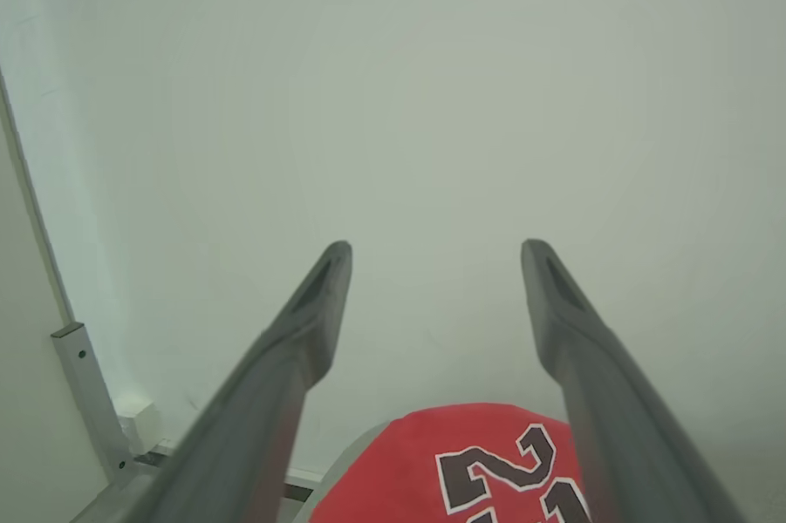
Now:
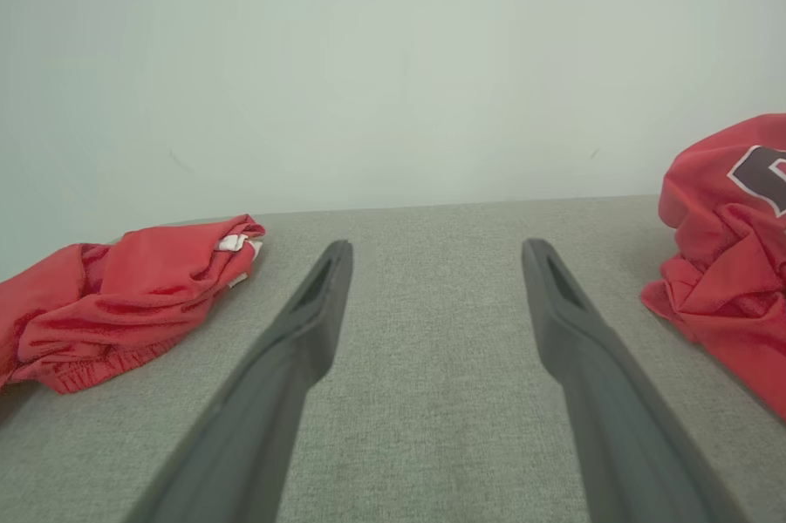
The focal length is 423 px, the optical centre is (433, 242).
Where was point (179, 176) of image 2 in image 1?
[414, 354]
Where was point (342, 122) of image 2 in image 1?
hidden
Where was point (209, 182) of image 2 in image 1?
[442, 364]
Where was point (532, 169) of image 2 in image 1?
out of view
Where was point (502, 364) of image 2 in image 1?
out of view
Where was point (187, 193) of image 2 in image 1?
[418, 371]
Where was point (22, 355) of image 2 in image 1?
out of view
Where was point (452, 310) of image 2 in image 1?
out of view
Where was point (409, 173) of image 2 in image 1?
[667, 393]
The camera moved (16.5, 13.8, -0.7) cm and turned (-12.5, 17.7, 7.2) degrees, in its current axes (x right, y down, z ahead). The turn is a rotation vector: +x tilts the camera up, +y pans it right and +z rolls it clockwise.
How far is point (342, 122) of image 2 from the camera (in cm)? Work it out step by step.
Match in image 1: hidden, so can't triangulate
Depth ≈ 58.0 cm
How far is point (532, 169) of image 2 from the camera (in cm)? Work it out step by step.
Match in image 1: out of view, so can't triangulate
Depth ≈ 62.9 cm
